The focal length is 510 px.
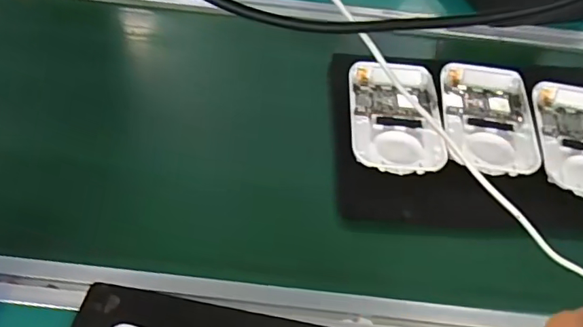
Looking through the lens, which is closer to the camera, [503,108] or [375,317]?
[375,317]

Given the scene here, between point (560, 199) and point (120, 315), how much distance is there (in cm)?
41.8

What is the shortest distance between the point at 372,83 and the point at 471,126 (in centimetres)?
12.0

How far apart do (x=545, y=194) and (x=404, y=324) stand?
0.661 ft

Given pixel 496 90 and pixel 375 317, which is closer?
pixel 375 317

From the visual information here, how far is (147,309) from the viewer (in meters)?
0.40

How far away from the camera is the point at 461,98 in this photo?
582 millimetres

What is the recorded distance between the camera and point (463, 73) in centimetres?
60.8

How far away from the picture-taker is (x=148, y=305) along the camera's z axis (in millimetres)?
401

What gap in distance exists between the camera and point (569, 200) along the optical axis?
1.642 ft

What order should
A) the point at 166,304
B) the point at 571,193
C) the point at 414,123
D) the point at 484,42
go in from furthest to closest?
the point at 484,42, the point at 414,123, the point at 571,193, the point at 166,304

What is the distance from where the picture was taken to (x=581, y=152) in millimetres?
545

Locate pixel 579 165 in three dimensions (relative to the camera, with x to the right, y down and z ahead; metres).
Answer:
(0.295, 0.002, 0.525)

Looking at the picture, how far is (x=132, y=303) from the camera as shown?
0.40 m

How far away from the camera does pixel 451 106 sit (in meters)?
0.58

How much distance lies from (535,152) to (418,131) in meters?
0.12

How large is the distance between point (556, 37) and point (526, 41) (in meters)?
0.04

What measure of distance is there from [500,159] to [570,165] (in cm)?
7.1

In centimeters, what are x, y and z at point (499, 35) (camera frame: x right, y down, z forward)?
(28.7, -17.7, 70.7)

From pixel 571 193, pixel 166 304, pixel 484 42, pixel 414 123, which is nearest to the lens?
pixel 166 304

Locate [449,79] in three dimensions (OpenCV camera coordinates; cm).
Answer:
(18.6, -9.9, 60.4)

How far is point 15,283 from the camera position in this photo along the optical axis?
0.44 m

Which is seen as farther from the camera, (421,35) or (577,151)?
(421,35)
